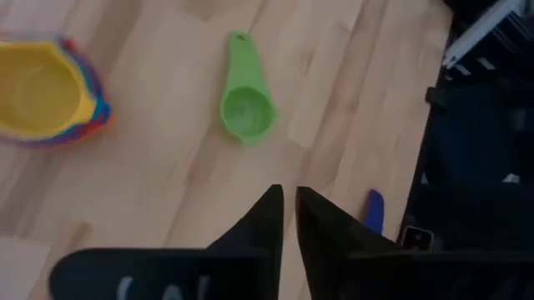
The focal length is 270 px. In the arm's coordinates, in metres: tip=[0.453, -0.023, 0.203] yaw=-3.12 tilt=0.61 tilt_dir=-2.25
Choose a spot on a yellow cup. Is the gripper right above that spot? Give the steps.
Yellow cup: pixel (47, 101)
Where the gripper would land: (200, 188)
Error right in the picture ≈ -0.129 m
Error up in the picture ≈ 0.069 m
Picture right, in the arm's axes = (cos(yaw), sin(yaw)) = (cos(-3.12), sin(-3.12)) = (-1.000, -0.022)
Picture up, in the arm's axes = (-sin(yaw), cos(yaw)) = (0.022, -1.000)
Move = error right * picture right + error up * picture up = -0.129 * (-1.000, -0.022) + 0.069 * (0.022, -1.000) = (0.131, -0.066) m
Target = tip + move = (0.453, -0.023) + (0.131, -0.066) = (0.584, -0.089) m
Distance to move = sqrt(0.131^2 + (-0.066)^2) = 0.147 m
Lined up (within 0.02 m)? 0.147 >= 0.02, so no
